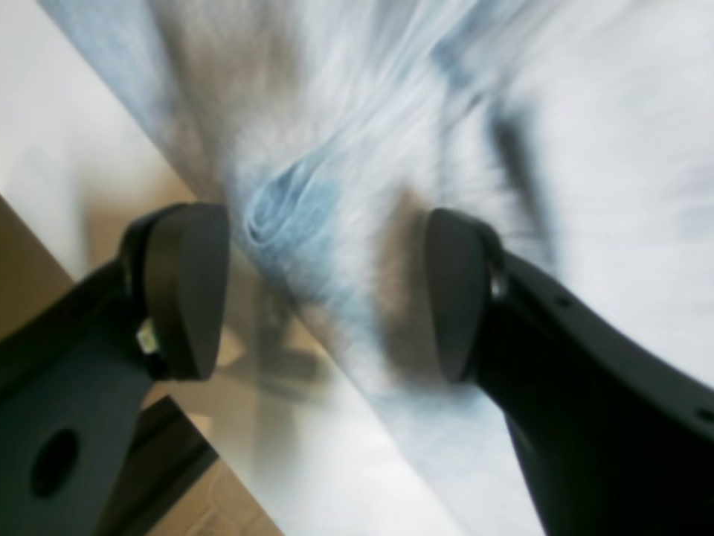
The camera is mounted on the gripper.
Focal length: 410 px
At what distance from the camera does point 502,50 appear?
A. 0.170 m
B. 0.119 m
B.
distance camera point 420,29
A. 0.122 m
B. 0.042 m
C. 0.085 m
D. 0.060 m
A.
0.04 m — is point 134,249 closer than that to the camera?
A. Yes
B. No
B.
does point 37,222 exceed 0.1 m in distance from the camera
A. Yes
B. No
A.
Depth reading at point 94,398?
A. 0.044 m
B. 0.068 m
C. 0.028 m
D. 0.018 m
B.
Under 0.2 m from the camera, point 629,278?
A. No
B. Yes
B.
